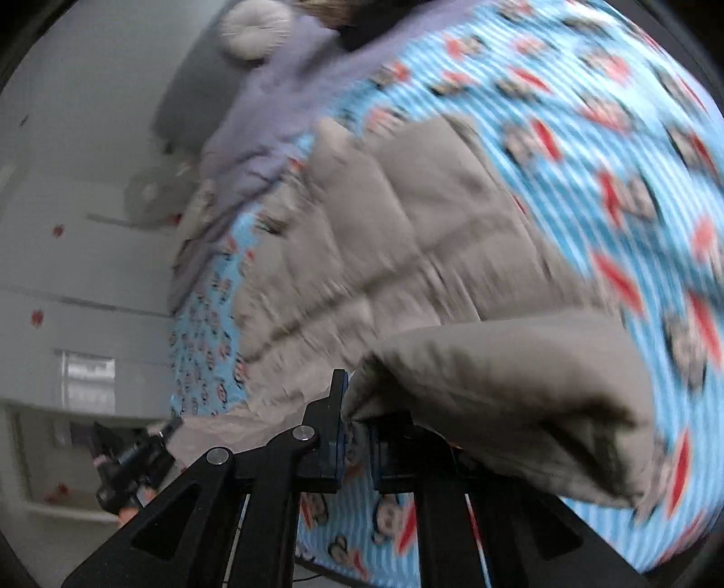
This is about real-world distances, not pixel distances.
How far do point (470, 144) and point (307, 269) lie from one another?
0.854 feet

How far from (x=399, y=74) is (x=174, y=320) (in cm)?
127.4

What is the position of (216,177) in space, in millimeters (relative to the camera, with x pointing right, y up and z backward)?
(-615, 582, -1023)

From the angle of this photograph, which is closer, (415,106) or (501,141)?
(501,141)

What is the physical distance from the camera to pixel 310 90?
1.866ft

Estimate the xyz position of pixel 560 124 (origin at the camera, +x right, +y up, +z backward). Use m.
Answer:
(0.227, 0.204, -0.191)

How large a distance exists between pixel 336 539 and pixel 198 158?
2.102m

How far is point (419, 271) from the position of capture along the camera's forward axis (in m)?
0.269

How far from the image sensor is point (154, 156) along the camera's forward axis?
4.687 feet

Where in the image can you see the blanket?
(611,136)

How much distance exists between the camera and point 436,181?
256 mm

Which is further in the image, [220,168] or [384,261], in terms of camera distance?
[220,168]

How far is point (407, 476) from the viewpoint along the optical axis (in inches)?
2.41

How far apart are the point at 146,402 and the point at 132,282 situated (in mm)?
928

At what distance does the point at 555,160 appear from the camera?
0.201 meters

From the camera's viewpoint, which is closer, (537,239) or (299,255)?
(537,239)

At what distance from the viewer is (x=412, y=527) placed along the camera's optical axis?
0.236 m

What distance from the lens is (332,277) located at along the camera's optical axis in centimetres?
33.8
